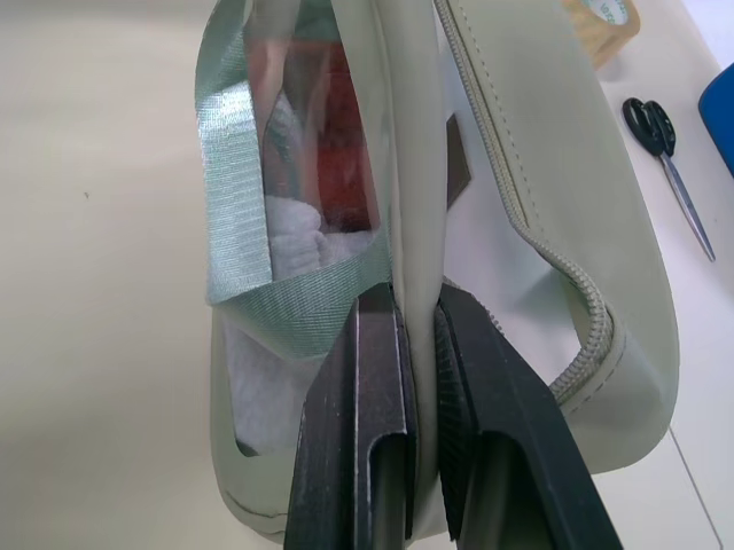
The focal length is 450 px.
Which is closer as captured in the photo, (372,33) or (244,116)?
(372,33)

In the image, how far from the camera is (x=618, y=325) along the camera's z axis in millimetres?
83

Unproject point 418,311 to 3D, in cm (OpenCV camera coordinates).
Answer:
(1.0, 0.6, 7.6)

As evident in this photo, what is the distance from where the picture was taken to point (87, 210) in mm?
204

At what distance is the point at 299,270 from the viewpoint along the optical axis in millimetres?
147

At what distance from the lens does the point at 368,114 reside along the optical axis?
96 millimetres

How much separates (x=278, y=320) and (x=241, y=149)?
6.9 cm

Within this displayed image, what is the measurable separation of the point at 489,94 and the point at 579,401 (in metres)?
0.073

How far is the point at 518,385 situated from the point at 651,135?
0.470 m

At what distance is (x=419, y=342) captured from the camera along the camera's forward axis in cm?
7.5

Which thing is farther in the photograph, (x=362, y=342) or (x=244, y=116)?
(x=244, y=116)

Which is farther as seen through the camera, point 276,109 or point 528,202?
point 276,109

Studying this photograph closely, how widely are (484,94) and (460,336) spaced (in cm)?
6.8

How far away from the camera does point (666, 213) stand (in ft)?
1.312

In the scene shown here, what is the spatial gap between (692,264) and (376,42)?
15.92 inches

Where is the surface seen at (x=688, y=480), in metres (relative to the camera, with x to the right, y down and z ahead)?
(0.205, 0.129, 0.281)

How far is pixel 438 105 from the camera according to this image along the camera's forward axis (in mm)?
84

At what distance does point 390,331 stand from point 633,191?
10.2 centimetres

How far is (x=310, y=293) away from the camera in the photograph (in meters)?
0.114

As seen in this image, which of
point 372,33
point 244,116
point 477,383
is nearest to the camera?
point 477,383

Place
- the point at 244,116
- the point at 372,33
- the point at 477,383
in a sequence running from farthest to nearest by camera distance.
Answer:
the point at 244,116 → the point at 372,33 → the point at 477,383

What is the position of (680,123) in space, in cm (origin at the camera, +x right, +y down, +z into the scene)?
(34.5, -16.4, 48.4)

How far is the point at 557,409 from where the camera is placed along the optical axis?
2.39 inches
